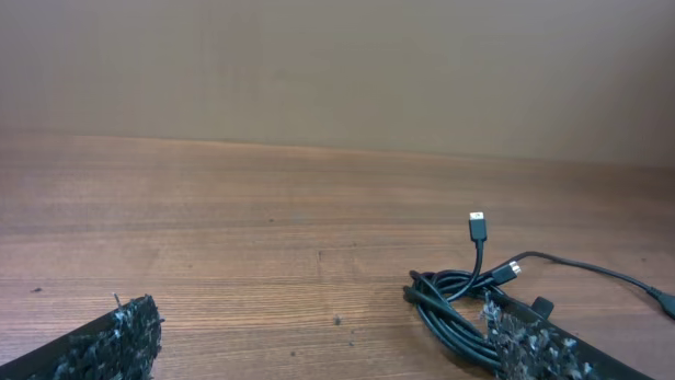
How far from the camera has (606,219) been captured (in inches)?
21.56

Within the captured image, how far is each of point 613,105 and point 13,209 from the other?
0.968 metres

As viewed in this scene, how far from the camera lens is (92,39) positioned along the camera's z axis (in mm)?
502

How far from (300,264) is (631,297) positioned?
0.370 metres

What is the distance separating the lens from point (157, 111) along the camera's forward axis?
565mm

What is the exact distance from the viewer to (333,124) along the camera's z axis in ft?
2.056

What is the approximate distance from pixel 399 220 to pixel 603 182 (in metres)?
0.482

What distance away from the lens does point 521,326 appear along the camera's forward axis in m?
0.086

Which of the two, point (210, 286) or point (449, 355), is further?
point (210, 286)

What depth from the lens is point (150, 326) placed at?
3.56 inches

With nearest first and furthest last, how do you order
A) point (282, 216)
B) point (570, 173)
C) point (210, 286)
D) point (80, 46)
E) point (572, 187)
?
1. point (210, 286)
2. point (282, 216)
3. point (80, 46)
4. point (572, 187)
5. point (570, 173)

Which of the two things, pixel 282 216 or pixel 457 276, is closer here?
pixel 457 276

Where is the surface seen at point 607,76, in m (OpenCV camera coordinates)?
(0.505, -0.213, 0.663)

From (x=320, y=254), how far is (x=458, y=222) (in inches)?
8.18

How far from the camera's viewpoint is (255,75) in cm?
56.4

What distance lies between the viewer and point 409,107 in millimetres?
634

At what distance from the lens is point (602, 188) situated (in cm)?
64.6

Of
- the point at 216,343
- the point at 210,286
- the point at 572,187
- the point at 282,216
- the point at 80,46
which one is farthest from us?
the point at 572,187

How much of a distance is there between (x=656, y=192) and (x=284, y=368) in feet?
2.538

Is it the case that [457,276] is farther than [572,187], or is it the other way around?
[572,187]

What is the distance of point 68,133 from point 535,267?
69.8 centimetres

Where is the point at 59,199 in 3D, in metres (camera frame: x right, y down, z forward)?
(-0.323, 0.011, 0.405)

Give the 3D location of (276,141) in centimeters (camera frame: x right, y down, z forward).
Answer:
(-10.7, -8.4, 62.4)
